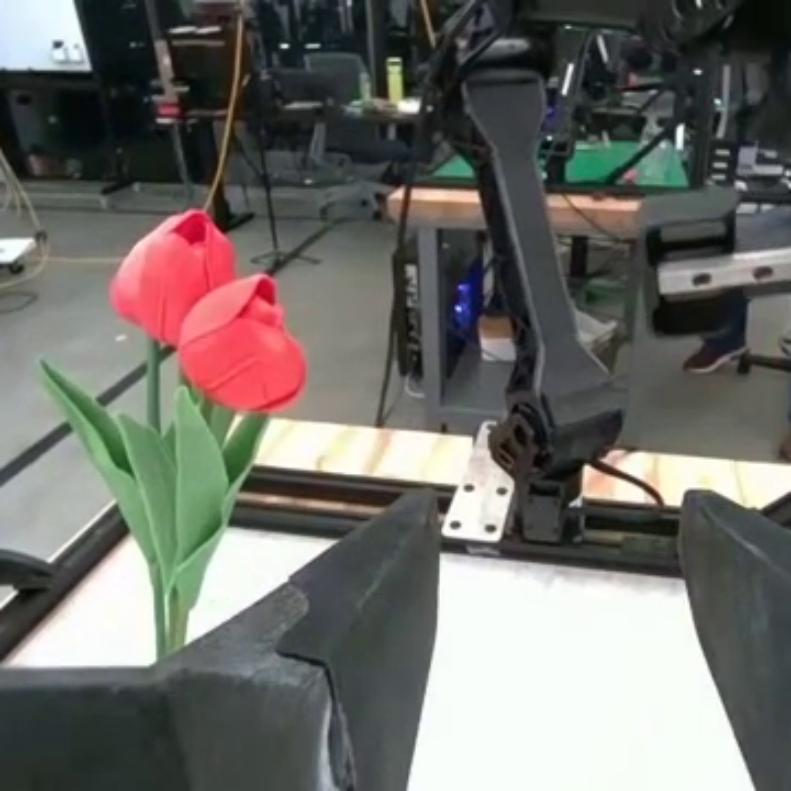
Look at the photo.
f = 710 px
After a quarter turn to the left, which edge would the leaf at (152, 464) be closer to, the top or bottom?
bottom
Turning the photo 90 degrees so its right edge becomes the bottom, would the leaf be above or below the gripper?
above
